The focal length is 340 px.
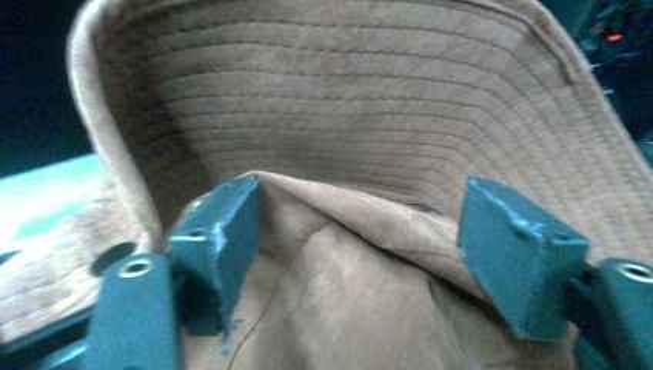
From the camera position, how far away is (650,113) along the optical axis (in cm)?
125.7
